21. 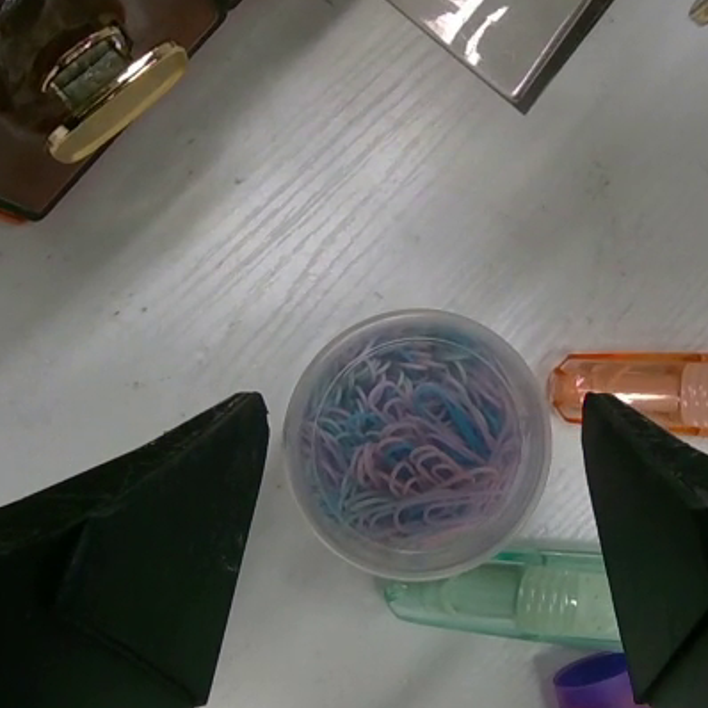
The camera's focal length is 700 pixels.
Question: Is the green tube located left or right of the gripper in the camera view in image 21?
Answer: right

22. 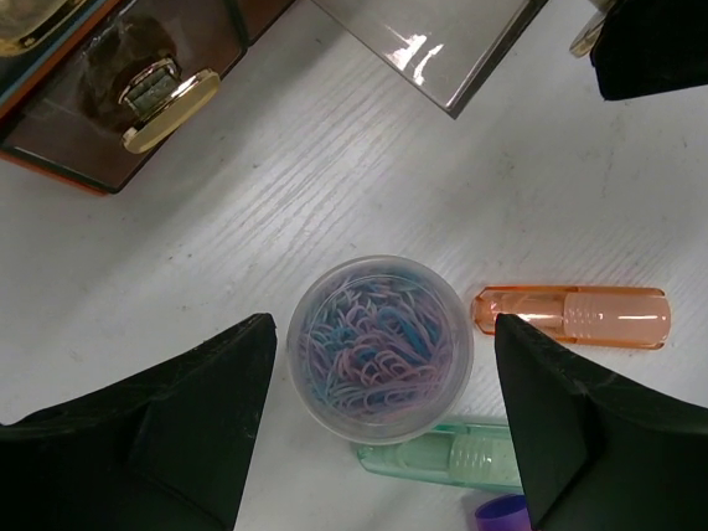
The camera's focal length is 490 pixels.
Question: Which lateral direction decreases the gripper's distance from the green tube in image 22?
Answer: right

